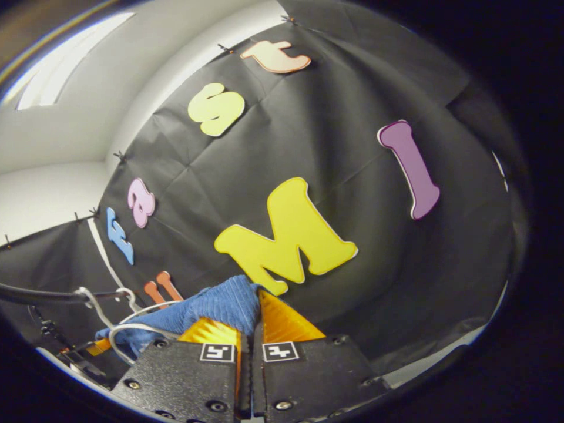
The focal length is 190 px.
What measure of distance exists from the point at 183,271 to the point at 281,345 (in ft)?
2.341

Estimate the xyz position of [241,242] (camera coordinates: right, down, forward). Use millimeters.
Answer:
(-121, 106, 547)

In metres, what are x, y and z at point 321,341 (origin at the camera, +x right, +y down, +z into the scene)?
(0.021, 0.066, 0.065)

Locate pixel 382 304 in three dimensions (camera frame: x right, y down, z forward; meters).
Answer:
(0.327, 0.315, 0.454)

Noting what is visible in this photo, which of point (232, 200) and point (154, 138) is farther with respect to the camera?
point (154, 138)

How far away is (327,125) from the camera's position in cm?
47.3

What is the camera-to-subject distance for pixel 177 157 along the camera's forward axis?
0.626 meters

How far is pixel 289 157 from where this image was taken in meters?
0.510

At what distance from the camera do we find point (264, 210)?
0.532m

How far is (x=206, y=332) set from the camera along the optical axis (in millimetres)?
75

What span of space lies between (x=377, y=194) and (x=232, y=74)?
70.9cm

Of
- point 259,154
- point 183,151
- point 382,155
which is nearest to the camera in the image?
point 382,155

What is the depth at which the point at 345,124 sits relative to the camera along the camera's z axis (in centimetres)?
45.9

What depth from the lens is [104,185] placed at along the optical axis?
4.258 ft

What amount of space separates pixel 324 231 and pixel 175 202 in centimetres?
53.8

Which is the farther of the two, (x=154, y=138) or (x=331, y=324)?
(x=154, y=138)

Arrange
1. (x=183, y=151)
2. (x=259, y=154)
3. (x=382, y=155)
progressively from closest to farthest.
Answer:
(x=382, y=155) < (x=259, y=154) < (x=183, y=151)

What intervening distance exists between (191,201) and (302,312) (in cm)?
56.8

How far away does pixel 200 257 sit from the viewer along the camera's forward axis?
60.0cm

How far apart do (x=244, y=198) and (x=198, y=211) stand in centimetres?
18.4

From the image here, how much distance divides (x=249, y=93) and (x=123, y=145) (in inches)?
61.64

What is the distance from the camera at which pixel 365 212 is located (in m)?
0.463

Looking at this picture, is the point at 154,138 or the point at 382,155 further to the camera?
the point at 154,138
